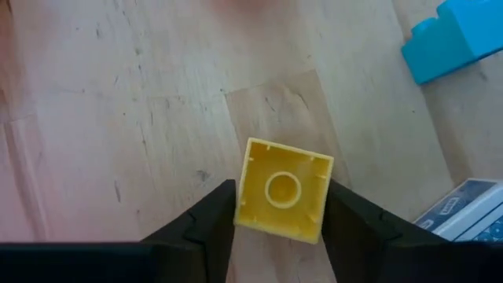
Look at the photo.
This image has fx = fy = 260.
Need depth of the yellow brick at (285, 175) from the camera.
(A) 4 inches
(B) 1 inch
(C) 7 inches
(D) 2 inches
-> (A) 4 inches
